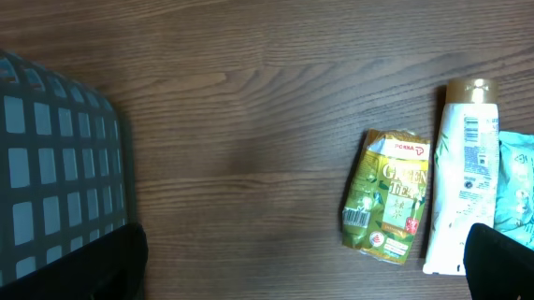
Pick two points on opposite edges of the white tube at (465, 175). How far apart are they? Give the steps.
Real size ≈ 20.4 cm
Edge pixels: (455, 274), (475, 80)
Apparent size = √((475 − 455)² + (274 − 80)²) = 195 px
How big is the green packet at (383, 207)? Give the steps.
Real size ≈ 12.8 cm
Edge pixels: (369, 254), (407, 132)
Apparent size = √((407 − 369)² + (254 − 132)²) = 128 px
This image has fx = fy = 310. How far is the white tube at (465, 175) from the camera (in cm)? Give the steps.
Depth = focal length × real size / apparent size = 310 × 20.4 / 195 = 32.4 cm
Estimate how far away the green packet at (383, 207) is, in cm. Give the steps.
Depth = focal length × real size / apparent size = 310 × 12.8 / 128 = 31.0 cm
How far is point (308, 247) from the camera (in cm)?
35.0
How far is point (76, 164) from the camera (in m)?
0.251
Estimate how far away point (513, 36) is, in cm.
34.9
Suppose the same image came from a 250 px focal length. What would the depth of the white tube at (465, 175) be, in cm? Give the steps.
Depth = focal length × real size / apparent size = 250 × 20.4 / 195 = 26.2 cm
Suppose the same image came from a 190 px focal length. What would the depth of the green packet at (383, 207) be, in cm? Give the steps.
Depth = focal length × real size / apparent size = 190 × 12.8 / 128 = 19.0 cm
